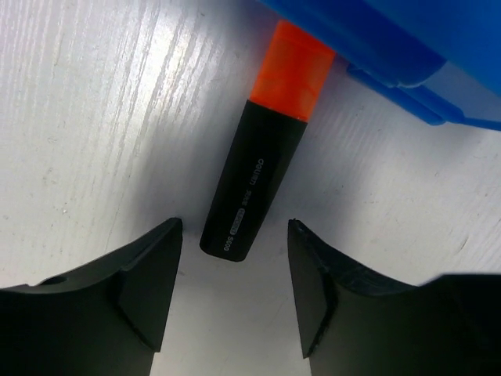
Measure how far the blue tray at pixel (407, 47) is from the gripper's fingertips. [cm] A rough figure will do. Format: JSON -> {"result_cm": 11}
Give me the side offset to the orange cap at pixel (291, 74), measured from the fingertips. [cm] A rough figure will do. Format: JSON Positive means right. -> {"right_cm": 2}
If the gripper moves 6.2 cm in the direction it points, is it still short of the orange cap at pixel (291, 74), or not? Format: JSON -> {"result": false}
